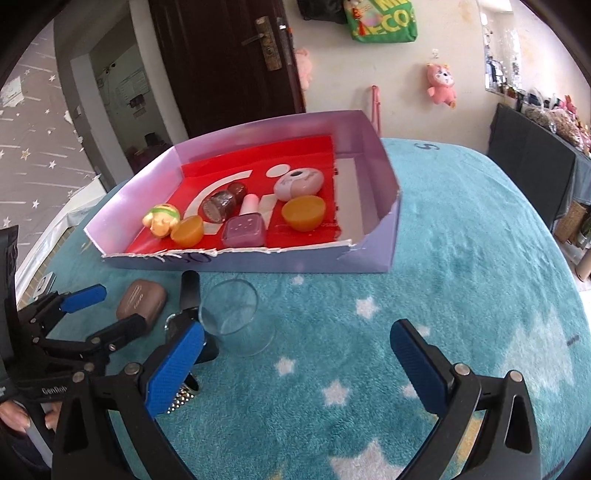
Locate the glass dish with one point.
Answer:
(236, 314)

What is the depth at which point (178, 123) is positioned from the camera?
115.6 cm

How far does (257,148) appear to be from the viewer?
302mm

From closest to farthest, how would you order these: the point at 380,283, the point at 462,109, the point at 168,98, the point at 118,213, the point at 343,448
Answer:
the point at 343,448 → the point at 380,283 → the point at 118,213 → the point at 462,109 → the point at 168,98

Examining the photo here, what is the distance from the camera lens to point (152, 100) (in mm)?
2689

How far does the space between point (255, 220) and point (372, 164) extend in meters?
0.135

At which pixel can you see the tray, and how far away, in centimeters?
[369,255], 13.7 centimeters

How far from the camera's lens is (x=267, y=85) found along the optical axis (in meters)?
0.743

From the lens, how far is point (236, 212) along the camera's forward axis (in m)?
0.236

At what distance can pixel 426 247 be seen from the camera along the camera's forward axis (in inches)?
6.37

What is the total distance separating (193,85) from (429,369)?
4.520ft

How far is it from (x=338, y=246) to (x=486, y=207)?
19.9 centimetres

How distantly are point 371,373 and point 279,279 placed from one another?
0.094m

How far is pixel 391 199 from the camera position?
123 mm

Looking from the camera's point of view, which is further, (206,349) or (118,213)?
(118,213)

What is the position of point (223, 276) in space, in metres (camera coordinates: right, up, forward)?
(-0.060, -0.016, 0.181)

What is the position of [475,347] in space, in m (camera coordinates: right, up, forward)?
(0.112, -0.057, 0.100)

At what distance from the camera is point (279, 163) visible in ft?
0.987

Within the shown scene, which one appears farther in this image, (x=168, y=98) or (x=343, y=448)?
(x=168, y=98)
